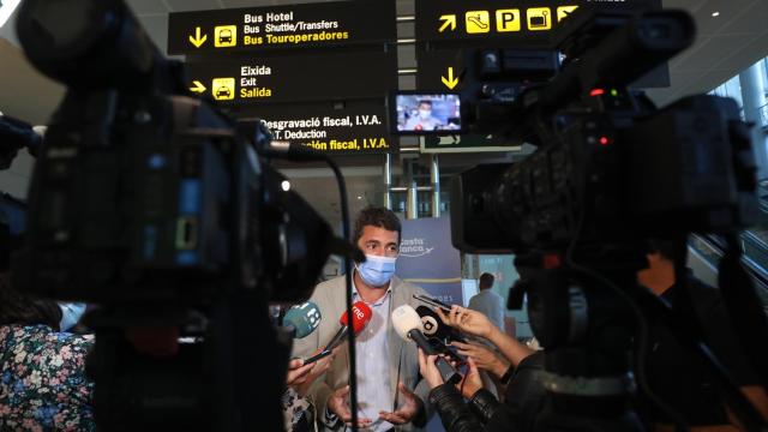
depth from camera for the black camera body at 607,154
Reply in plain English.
Looking through the camera, the black camera body at 607,154 is about 81.9cm away.
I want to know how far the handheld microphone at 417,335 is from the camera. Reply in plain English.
The handheld microphone at 417,335 lies at roughly 141.9cm from the camera.
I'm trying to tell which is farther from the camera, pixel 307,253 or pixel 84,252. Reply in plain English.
When pixel 307,253 and pixel 84,252 are compared by camera distance, the farther is pixel 307,253.
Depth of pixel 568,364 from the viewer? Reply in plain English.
Pixel 568,364 is at a depth of 84.9cm.
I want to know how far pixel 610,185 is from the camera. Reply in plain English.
The depth at pixel 610,185 is 81.9cm.
